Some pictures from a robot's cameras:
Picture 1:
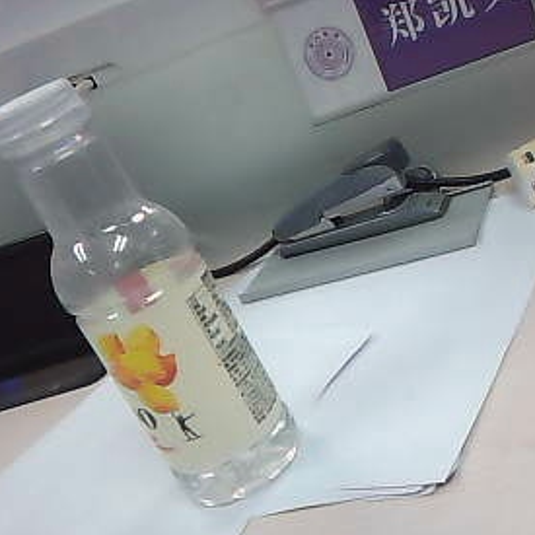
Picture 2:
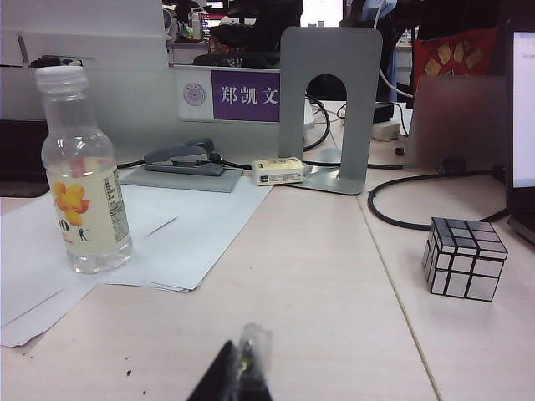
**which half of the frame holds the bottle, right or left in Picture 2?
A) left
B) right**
A

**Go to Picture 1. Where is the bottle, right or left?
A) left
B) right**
A

